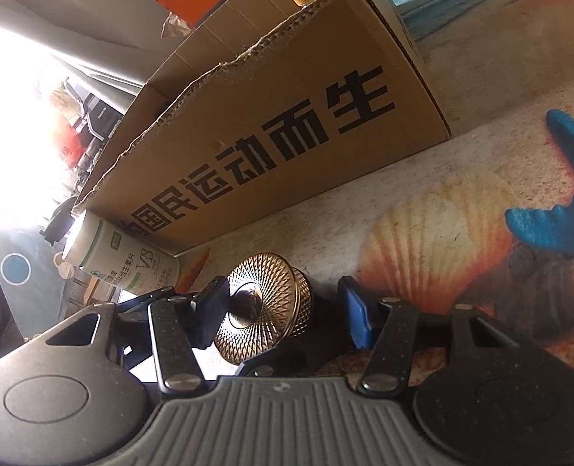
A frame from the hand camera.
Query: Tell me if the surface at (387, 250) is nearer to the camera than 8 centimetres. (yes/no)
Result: no
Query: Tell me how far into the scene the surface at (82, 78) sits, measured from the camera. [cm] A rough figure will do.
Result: ~122 centimetres
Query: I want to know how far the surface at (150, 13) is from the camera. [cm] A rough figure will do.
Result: ~126 centimetres
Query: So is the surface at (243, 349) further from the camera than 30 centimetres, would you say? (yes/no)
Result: no
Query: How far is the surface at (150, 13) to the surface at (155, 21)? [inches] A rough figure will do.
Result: ~2 inches
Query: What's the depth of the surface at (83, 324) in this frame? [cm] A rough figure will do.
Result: ~8 centimetres
